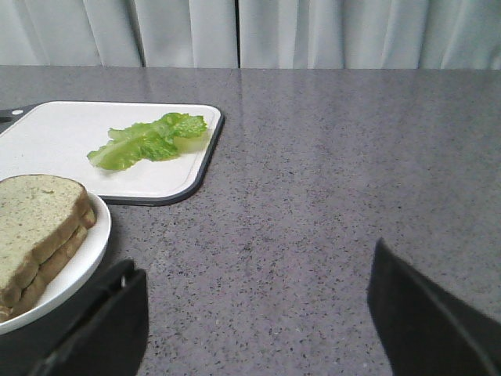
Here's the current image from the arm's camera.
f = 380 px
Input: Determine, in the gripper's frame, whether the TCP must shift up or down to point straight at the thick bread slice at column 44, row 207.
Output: It's down in the gripper's frame.
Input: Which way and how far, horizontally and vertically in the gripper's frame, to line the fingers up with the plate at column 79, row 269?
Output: Move 15.1 cm left and 12.1 cm down.
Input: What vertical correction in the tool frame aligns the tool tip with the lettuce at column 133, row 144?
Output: It's 5.8 cm down in the gripper's frame.
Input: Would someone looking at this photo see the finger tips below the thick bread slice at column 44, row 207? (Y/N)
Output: Y.
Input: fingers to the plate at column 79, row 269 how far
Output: It's 27.1 cm.
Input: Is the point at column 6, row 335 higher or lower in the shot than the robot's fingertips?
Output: The point at column 6, row 335 is lower in the shot.
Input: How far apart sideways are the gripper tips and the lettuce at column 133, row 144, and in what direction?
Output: 15.0 cm left.
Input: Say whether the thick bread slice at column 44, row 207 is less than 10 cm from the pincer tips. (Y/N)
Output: N
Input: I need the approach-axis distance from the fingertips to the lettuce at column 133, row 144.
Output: 36.9 cm more.
